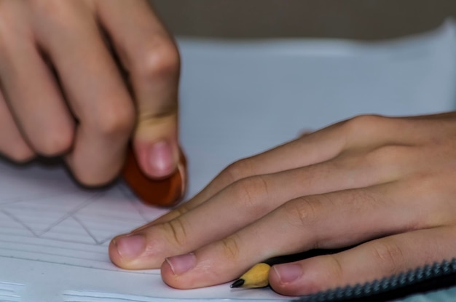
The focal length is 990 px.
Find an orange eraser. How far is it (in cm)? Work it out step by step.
Location: (154, 186)
Edge pixels: (122, 172), (183, 192)
Span in pixels = √((183 - 122)² + (192 - 172)²) = 64 px
Real span ≈ 2.2 cm
Depth = focal length · real span / span in pixels = 990 · 2.2 / 64 = 34.0 cm
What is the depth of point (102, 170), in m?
0.328
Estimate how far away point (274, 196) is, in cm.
30.7
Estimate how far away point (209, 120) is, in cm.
40.6
